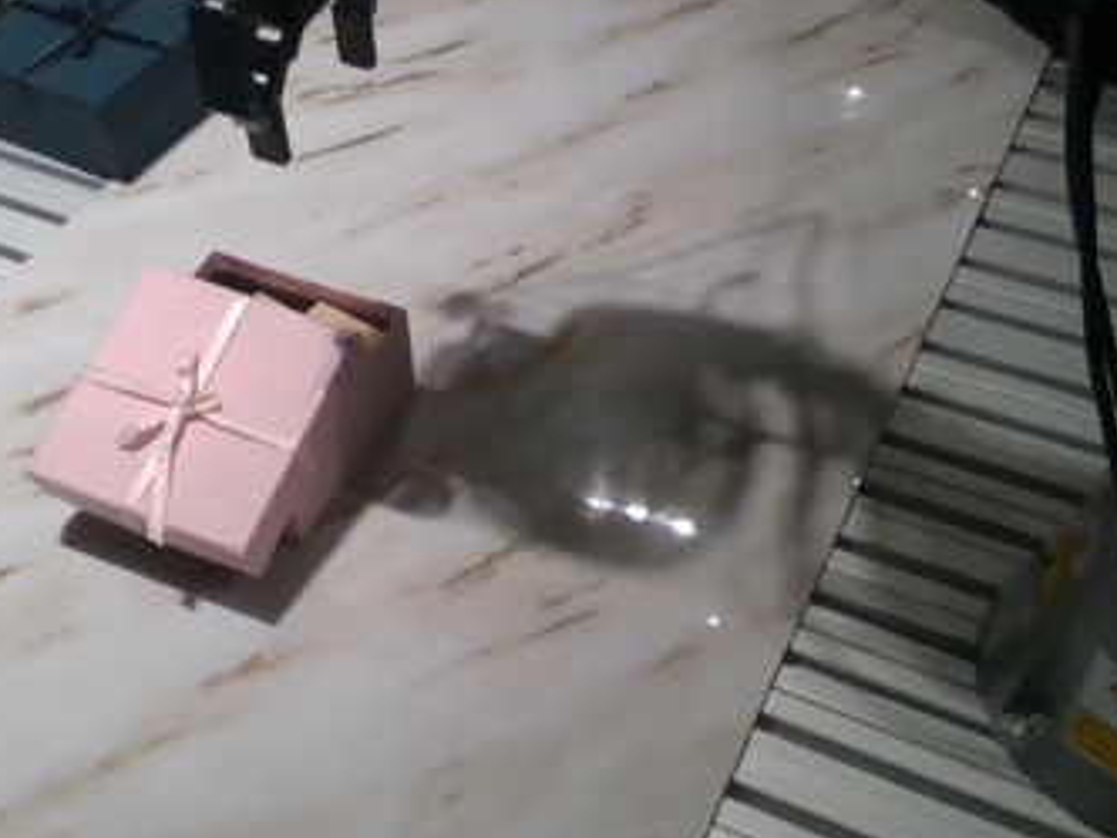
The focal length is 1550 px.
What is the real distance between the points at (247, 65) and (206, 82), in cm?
2.5
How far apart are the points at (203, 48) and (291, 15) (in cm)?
4.8
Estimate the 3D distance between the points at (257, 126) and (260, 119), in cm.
0.6
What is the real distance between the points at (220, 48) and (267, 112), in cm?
5.0
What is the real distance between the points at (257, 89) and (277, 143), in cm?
3.7
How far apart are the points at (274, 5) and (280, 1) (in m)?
0.005
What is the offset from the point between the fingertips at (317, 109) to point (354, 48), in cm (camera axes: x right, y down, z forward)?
1.8, -3.7, 1.7
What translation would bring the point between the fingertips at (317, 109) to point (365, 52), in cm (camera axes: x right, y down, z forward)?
2.4, -3.5, 1.5
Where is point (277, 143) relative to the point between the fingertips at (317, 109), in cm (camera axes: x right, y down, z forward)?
-1.6, 2.6, -4.1
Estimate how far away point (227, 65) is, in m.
0.739
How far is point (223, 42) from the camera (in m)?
0.731
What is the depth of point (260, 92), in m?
0.768
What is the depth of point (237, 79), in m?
0.742
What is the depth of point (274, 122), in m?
0.787
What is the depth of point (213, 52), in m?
0.738
